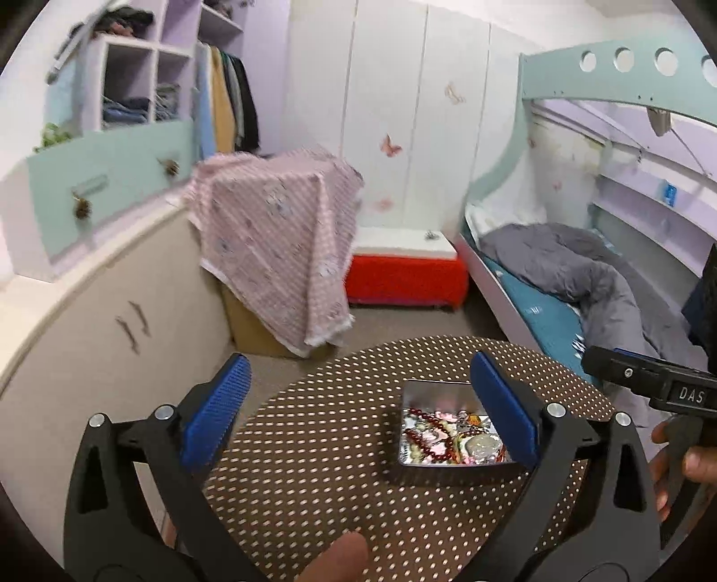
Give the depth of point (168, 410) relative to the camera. Roughly 0.06m
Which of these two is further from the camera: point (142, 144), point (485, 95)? Point (485, 95)
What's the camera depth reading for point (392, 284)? Roughly 1.46m
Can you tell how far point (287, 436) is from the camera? Roughly 0.25m
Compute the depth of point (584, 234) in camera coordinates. Roughly 1.26m
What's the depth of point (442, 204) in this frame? Roughly 1.61m
